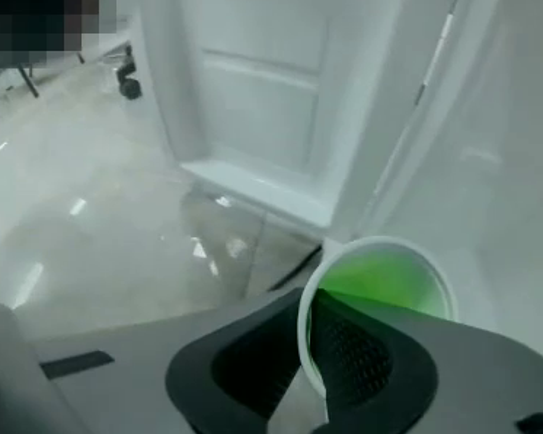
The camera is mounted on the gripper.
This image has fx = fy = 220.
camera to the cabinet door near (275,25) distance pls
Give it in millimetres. 145mm
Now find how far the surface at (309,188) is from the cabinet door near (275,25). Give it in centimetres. 19.0cm
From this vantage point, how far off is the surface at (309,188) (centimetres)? 28.0cm
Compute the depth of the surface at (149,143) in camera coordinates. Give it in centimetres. 49.5cm
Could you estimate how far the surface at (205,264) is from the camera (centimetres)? 34.6cm
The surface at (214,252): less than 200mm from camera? no
